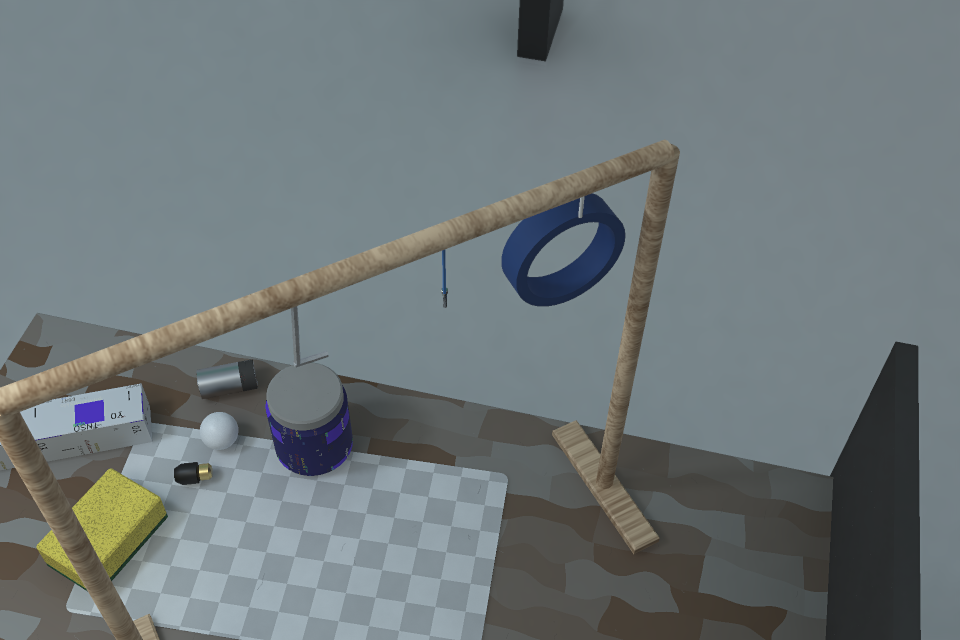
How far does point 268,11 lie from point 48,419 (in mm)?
2170

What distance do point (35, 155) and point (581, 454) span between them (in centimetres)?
202.2

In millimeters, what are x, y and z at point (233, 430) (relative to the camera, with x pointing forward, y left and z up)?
(1164, 257, -115)

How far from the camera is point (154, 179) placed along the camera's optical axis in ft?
8.754

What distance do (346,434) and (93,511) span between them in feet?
0.841

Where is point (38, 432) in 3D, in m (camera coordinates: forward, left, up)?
(1.142, 0.452, -0.115)

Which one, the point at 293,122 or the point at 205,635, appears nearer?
the point at 205,635

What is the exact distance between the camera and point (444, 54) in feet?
9.789

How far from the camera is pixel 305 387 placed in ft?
3.653

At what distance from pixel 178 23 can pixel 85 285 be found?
37.40 inches

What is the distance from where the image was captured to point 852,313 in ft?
7.979

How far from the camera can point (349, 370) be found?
231.8 cm

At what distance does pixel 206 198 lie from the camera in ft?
8.629

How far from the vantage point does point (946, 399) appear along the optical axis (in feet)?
7.513

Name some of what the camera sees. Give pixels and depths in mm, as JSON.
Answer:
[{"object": "battery", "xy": [227, 379], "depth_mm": 1206}, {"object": "sponge", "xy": [109, 525], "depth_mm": 1081}]

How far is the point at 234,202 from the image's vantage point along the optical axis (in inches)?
103.26

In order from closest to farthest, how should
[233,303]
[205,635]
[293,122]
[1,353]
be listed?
[233,303]
[205,635]
[1,353]
[293,122]
